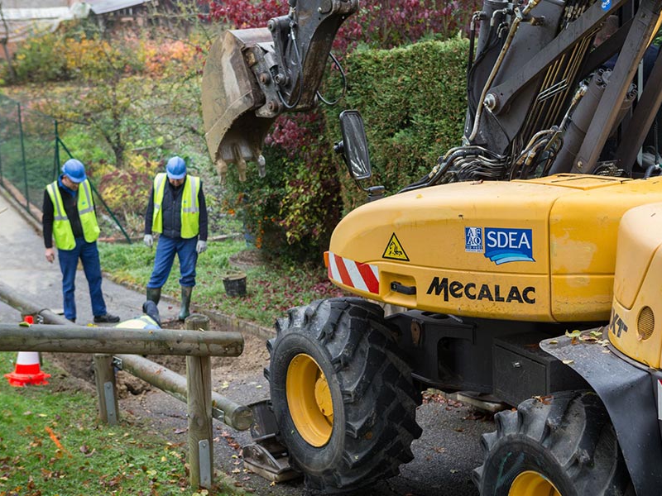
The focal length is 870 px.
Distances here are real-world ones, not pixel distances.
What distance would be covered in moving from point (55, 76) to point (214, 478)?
2175 centimetres

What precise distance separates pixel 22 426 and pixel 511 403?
3734mm

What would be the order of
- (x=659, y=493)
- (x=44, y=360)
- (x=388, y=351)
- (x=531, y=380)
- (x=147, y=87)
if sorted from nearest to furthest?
(x=659, y=493) < (x=531, y=380) < (x=388, y=351) < (x=44, y=360) < (x=147, y=87)

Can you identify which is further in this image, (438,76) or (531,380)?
(438,76)

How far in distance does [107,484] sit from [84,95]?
15.6 meters

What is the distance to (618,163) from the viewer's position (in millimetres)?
4420

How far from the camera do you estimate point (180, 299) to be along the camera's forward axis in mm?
11428

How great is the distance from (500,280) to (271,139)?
731 cm

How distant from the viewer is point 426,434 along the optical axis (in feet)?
21.1

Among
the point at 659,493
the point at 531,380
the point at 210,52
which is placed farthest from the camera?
the point at 210,52

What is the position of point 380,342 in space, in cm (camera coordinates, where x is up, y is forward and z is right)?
(-54, 497, 28)

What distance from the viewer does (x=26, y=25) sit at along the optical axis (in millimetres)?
26279

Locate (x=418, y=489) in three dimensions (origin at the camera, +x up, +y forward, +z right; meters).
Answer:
(-1.52, 5.45, 0.55)

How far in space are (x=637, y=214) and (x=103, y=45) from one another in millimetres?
18959

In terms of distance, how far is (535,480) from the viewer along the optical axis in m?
3.57

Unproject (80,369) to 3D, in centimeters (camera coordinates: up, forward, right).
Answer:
(-120, 869, -248)

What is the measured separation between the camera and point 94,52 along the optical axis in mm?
20667

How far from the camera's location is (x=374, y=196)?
5.25 m

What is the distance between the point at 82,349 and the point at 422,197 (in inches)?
83.6

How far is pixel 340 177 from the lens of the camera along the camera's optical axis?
32.9 feet

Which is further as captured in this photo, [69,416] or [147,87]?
[147,87]

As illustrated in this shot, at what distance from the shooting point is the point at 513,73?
15.0ft

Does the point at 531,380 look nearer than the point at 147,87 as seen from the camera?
Yes
